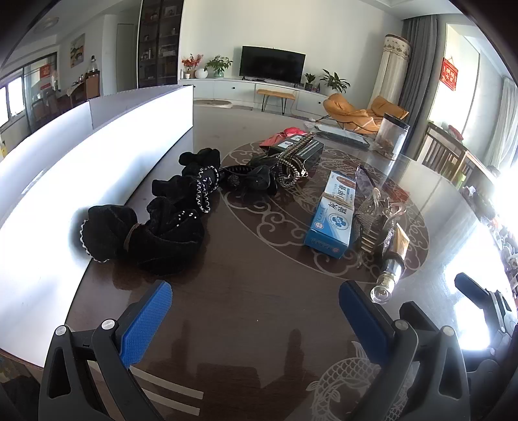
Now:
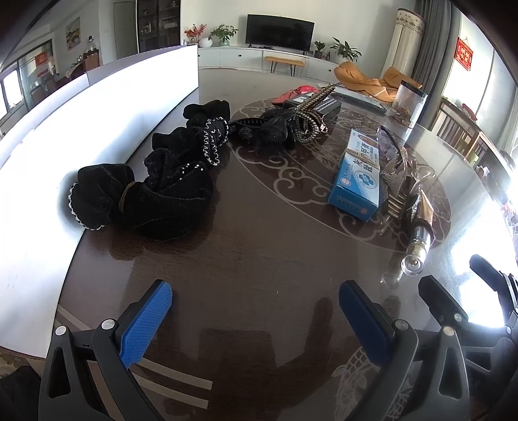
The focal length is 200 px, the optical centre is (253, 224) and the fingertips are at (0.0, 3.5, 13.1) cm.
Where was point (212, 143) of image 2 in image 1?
[204, 192]
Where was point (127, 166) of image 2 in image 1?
[130, 208]
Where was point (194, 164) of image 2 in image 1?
[188, 212]
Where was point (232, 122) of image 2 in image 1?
[222, 169]
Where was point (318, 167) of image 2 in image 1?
[298, 210]
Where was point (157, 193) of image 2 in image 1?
[158, 237]
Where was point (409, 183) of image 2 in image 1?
[382, 220]
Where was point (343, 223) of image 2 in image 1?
[318, 261]
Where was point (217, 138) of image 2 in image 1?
[208, 186]
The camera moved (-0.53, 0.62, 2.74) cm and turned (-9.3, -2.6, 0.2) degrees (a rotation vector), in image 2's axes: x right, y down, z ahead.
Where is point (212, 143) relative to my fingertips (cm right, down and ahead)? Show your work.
Same point in image 1: (204, 192)
Lens distortion: too large to triangulate
Depth ≈ 15.6 cm
Right of the camera ≈ -3.5 cm
Down from the camera ≈ -6.8 cm
From the fingertips = (right, down, depth) − fingertips = (-3.5, -6.8, 15.6) − (0.0, 3.5, 13.1) = (-3.5, -10.3, 2.5) cm
Between the fingers? no
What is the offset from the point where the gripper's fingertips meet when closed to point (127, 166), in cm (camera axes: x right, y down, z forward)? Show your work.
Same point in image 1: (130, 208)
Lens distortion: too large to triangulate
Depth ≈ 12.3 cm
Right of the camera ≈ -9.5 cm
Down from the camera ≈ -4.4 cm
From the fingertips = (right, down, depth) − fingertips = (-9.5, -4.4, 12.3) − (0.0, 3.5, 13.1) = (-9.5, -7.9, -0.8) cm
Between the fingers? no
